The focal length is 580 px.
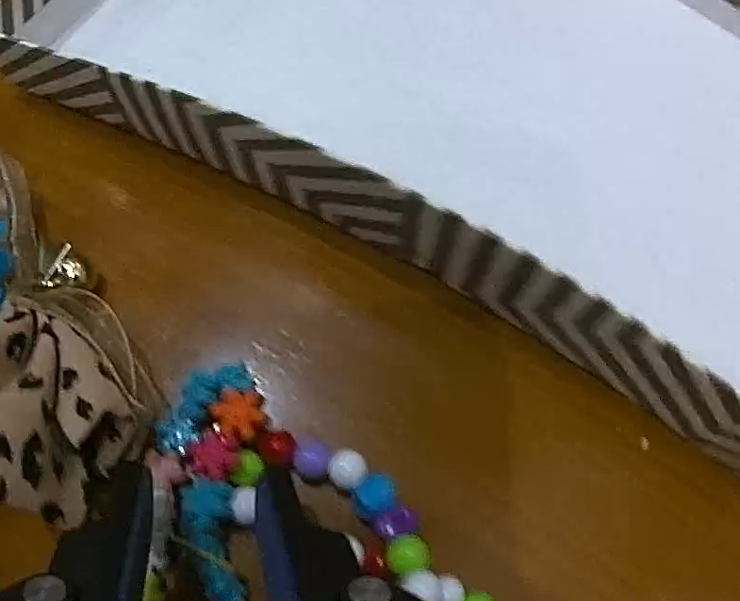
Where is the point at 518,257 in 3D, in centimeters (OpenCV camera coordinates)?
(3.5, -1.0, 13.2)

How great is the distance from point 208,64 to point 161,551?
0.172m

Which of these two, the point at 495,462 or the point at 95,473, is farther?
the point at 495,462

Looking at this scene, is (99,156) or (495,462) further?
(99,156)

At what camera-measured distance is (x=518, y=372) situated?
0.160 meters

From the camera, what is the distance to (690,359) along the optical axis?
124 mm

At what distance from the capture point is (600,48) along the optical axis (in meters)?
0.219

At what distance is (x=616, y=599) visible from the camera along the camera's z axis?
0.439ft

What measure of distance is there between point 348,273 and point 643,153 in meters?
0.124

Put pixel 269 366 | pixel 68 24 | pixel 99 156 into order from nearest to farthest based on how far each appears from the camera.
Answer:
pixel 269 366 < pixel 99 156 < pixel 68 24

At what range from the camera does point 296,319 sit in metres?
0.162

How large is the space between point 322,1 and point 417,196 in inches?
5.26

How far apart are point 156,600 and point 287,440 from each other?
2.07 inches

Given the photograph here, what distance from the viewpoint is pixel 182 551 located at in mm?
127

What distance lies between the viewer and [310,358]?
0.517 ft

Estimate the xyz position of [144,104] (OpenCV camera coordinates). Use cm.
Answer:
(-6.6, -6.1, 16.0)

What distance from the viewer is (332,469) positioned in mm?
136

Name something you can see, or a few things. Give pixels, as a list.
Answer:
- multicoloured bead strand (315, 498)
